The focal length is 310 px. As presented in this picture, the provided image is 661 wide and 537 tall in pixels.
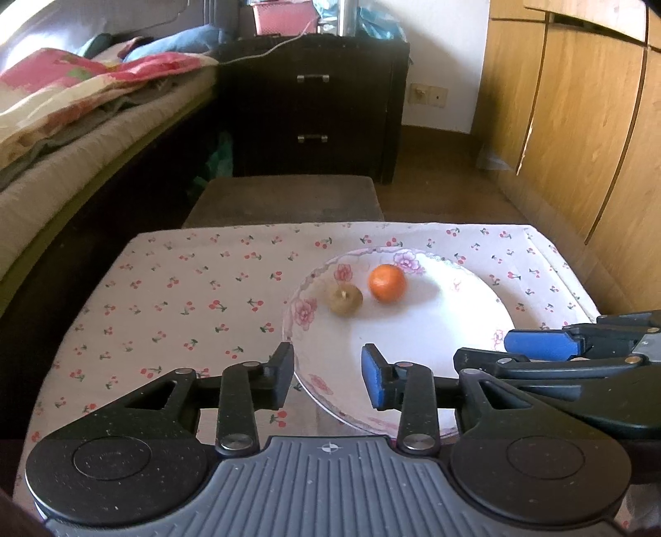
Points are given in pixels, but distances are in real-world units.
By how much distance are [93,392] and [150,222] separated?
353 mm

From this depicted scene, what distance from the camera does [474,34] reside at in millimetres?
891

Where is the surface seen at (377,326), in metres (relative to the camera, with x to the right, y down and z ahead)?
(0.041, 0.040, 0.260)

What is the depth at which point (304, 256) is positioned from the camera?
0.337 metres

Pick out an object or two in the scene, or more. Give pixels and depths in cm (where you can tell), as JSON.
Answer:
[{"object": "white flowered plate", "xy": [434, 331], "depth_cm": 25.5}, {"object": "bed", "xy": [62, 145]}, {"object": "cherry-print cloth", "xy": [198, 298], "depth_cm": 28.6}, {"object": "dark drawer chest", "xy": [314, 108], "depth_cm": 82.8}, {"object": "small brown fruit", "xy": [345, 300], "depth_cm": 26.8}, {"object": "brown stool", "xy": [285, 198], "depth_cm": 43.8}]

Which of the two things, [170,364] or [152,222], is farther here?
[152,222]

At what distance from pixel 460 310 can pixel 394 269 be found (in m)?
0.072

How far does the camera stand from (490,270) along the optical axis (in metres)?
0.321

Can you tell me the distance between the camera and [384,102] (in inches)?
32.28

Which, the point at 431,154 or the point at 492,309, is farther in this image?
the point at 431,154

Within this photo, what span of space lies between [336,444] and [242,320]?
0.222 m

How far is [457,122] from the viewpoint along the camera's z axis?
120.8cm

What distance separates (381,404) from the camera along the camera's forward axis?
0.102 meters

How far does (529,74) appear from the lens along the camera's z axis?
28.28 inches

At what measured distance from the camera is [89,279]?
297mm

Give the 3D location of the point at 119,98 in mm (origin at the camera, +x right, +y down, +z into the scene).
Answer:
(-339, -292, 351)

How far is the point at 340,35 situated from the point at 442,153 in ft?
2.453
